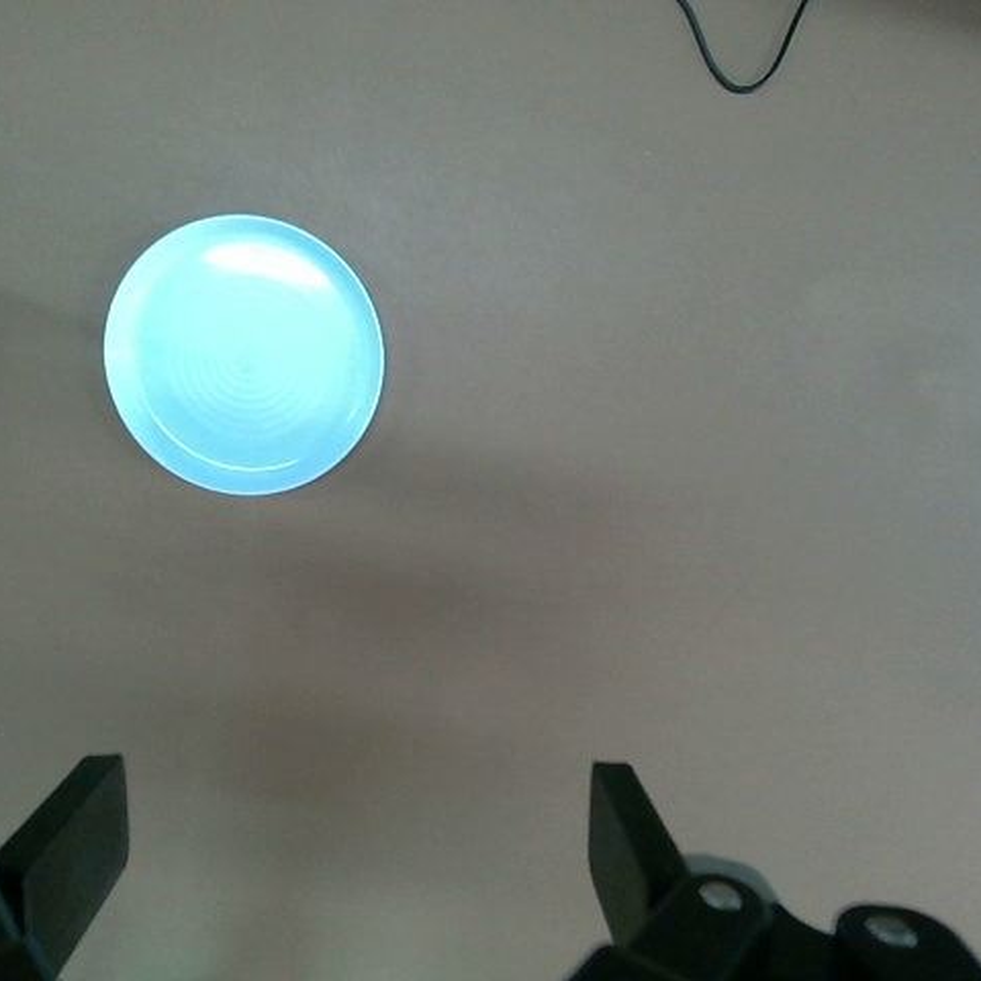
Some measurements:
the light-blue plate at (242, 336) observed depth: 0.539 meters.
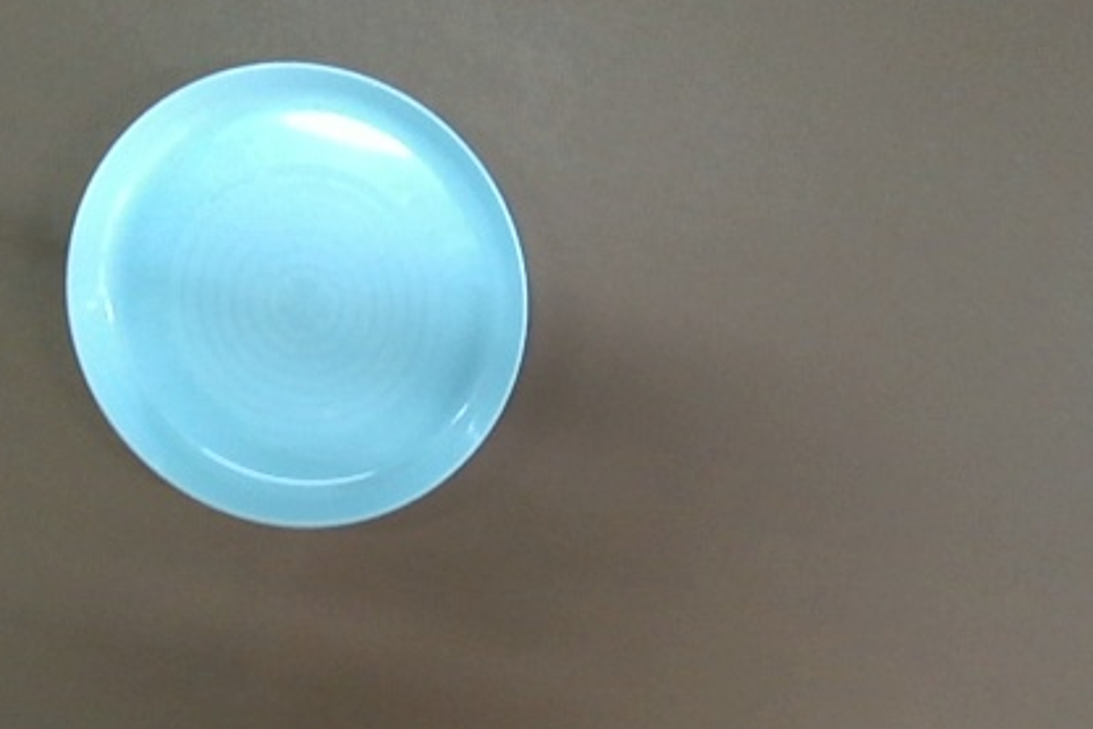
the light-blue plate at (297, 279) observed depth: 0.422 meters.
